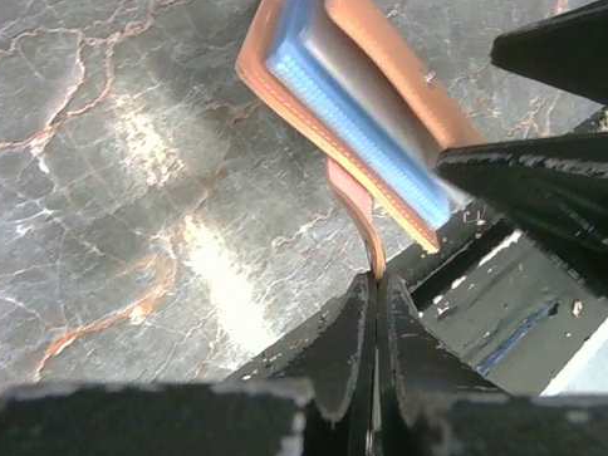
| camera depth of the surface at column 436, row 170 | 7.5 inches |
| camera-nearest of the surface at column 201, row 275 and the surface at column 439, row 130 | The surface at column 439, row 130 |
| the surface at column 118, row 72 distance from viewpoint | 7.5 inches |
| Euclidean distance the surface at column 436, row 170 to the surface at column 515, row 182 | 1.2 inches |
